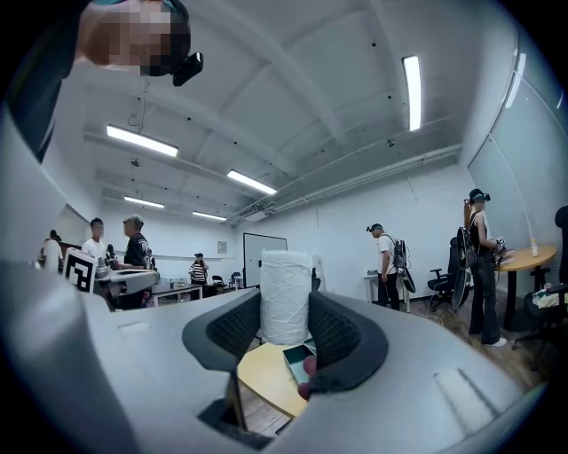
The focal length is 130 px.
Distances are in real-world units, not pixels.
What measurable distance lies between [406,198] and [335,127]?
6.595 ft

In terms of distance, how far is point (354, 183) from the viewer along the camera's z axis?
8.392 feet

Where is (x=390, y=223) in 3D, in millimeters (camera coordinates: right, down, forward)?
(2124, -34, 2330)

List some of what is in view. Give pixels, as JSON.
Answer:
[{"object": "small white cylinder", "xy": [286, 297]}, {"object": "box", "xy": [298, 357]}]

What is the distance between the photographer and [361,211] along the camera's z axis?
2.77 m

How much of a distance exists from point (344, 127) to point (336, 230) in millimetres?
2281

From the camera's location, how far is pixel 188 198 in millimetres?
3753

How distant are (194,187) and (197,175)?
3.148 feet

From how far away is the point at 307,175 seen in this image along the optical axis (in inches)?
105.03

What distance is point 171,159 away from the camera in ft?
7.17

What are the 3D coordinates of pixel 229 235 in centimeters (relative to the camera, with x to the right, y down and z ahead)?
(-259.8, 48.5, 570.8)

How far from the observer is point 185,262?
410.0cm

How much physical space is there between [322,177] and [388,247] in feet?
8.35

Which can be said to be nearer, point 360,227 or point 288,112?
point 288,112

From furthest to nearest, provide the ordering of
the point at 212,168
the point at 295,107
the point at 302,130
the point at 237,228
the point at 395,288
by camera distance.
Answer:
the point at 237,228 → the point at 212,168 → the point at 302,130 → the point at 295,107 → the point at 395,288

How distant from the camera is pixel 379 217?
2502 millimetres

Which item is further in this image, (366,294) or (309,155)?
(309,155)

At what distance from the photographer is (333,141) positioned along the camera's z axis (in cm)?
261.1
